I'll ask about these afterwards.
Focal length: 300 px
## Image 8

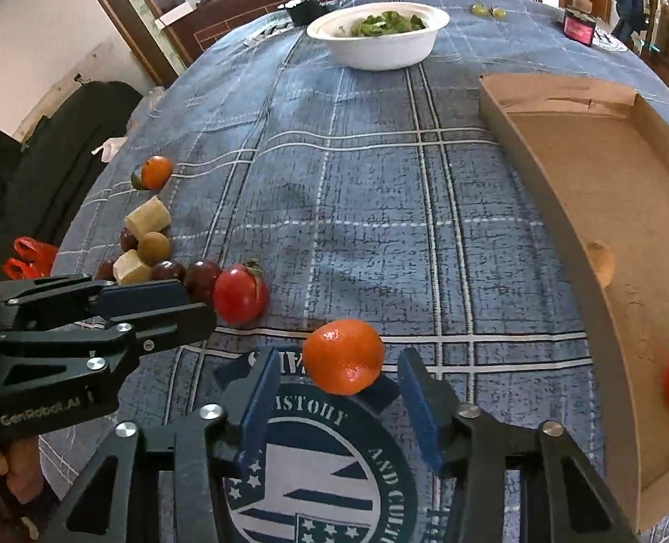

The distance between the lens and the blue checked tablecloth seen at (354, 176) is 19.9 centimetres.
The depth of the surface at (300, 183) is 20.2 centimetres.
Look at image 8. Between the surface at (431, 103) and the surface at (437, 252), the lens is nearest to the surface at (437, 252).
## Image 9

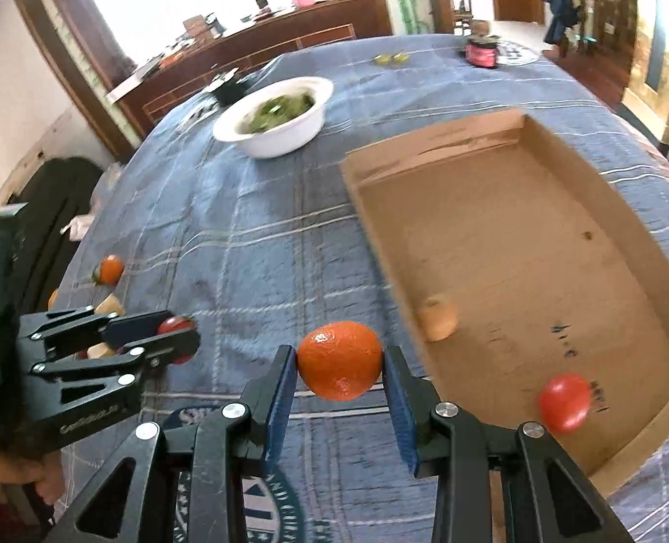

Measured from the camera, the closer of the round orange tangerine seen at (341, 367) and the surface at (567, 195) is the round orange tangerine seen at (341, 367).
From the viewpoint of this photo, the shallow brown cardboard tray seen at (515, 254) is 19.5 centimetres away.
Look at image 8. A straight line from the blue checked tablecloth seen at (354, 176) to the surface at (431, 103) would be 10.6 centimetres long.
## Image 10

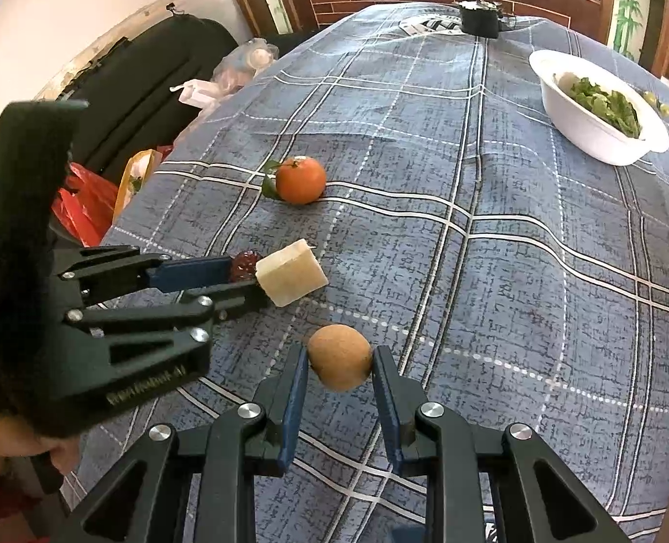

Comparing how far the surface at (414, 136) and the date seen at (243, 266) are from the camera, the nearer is the date seen at (243, 266).
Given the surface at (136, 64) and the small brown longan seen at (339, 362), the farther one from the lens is the surface at (136, 64).
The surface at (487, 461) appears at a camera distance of 6.0 centimetres.
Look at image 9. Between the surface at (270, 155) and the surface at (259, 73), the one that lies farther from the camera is the surface at (259, 73).
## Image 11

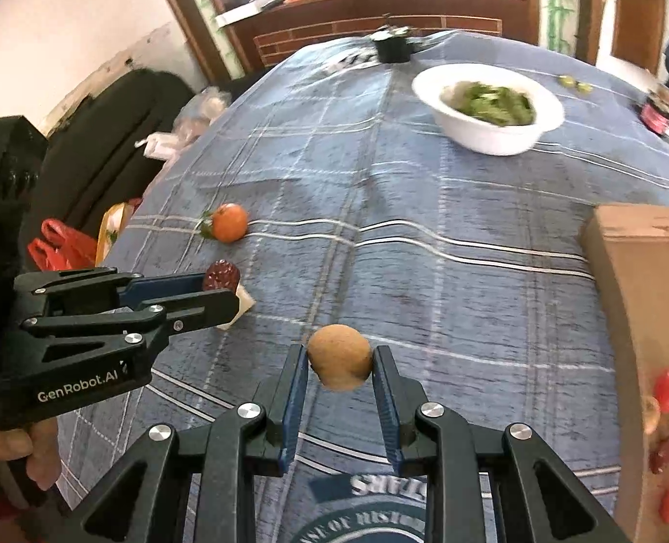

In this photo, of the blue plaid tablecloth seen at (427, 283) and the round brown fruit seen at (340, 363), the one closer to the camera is the round brown fruit.
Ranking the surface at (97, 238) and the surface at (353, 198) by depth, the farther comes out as the surface at (97, 238).
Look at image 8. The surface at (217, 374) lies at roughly 15.7 centimetres from the camera.
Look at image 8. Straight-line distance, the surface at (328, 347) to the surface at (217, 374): 8.0 centimetres.
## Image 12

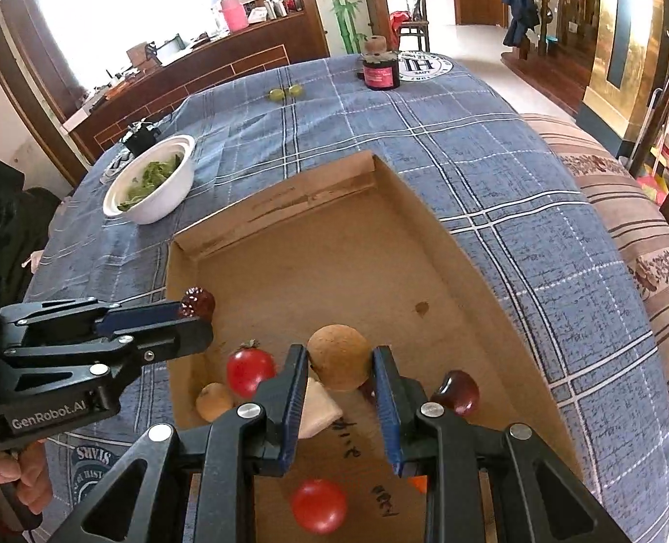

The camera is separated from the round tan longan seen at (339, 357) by 11.3 centimetres.
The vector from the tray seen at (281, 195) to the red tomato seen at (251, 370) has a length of 15.5 centimetres.
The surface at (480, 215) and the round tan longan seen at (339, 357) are 19.5 centimetres apart.
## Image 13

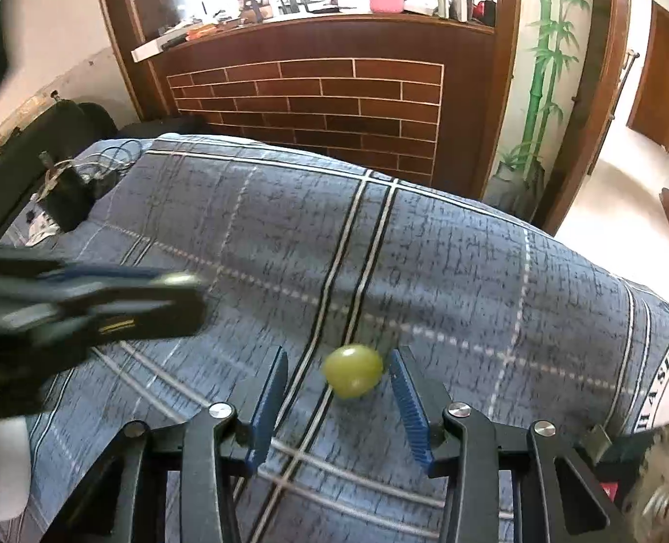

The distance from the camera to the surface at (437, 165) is 74.1 centimetres.
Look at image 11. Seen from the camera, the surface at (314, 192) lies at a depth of 26.9 centimetres.
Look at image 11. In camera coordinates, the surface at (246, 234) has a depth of 26.1 centimetres.
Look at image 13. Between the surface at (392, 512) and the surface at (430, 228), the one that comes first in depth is the surface at (392, 512).
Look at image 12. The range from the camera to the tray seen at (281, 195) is 26.0 centimetres.
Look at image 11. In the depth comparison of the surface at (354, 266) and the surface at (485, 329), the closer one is the surface at (485, 329).
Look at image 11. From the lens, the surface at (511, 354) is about 15.9 centimetres away.
